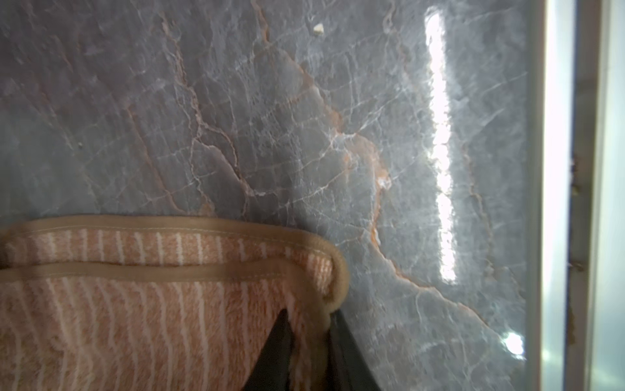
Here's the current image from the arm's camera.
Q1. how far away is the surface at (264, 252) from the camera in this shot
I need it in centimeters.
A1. 11.3

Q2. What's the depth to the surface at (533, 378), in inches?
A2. 4.0

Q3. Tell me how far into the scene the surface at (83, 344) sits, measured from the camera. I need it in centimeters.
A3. 14.3

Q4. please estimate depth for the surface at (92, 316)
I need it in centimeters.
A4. 13.9

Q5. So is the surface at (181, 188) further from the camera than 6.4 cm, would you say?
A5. Yes

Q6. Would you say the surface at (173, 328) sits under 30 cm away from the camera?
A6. Yes

